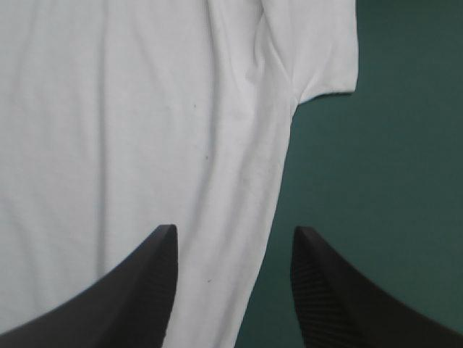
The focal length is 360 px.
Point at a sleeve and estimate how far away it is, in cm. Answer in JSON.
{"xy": [312, 32], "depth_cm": 38.0}
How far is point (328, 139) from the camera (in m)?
0.347
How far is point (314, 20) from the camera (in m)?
0.384
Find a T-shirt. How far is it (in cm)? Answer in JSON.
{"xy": [147, 110], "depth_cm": 35.3}
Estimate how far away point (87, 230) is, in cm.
31.9
